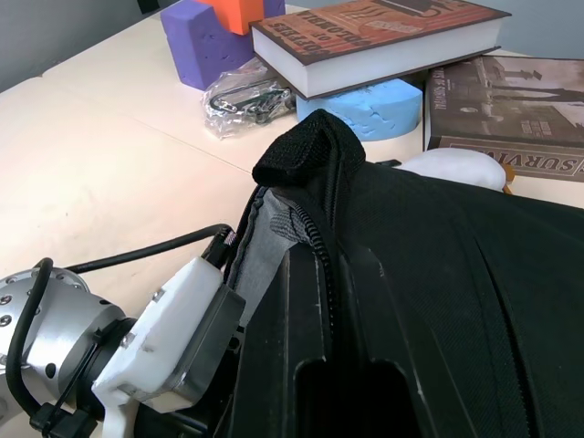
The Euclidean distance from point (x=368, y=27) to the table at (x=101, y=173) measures 34.9 cm.
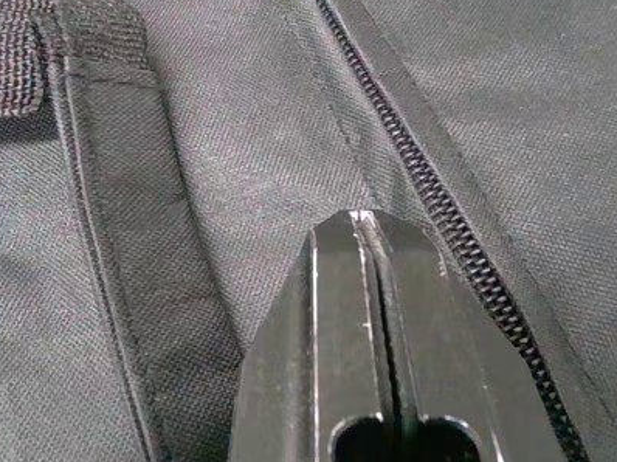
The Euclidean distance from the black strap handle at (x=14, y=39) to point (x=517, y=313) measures 10.0 cm.
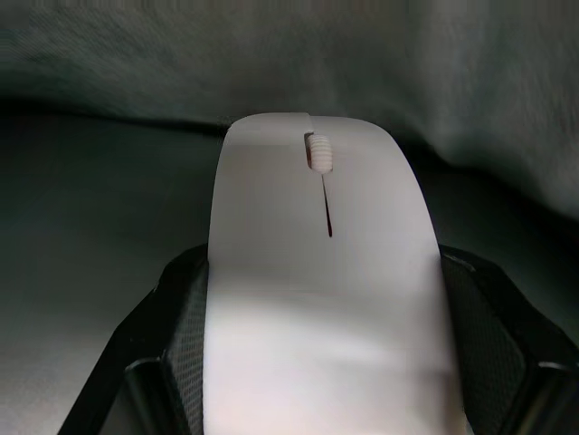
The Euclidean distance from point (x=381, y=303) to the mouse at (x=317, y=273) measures 1.5 cm.
